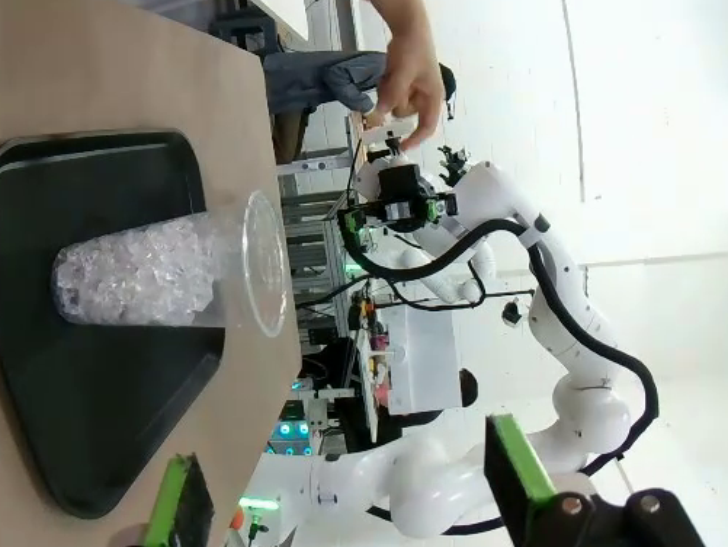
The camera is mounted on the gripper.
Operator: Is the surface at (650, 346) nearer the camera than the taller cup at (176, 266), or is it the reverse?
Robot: the taller cup at (176, 266)
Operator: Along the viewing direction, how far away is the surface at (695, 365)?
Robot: 416 cm
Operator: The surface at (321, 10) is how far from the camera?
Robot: 370 cm
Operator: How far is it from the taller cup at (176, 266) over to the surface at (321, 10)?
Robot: 396 cm
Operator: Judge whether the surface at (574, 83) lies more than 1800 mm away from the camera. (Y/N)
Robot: Y
